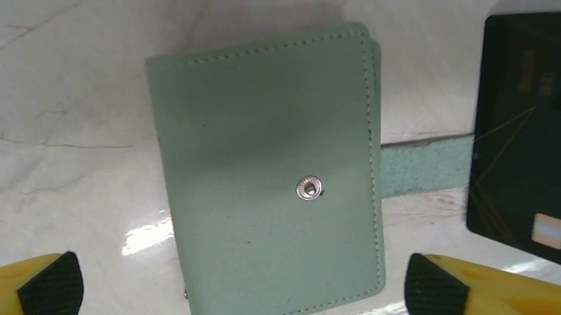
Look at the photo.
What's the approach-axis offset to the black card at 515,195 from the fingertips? 47 mm.
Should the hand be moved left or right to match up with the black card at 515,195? Right.
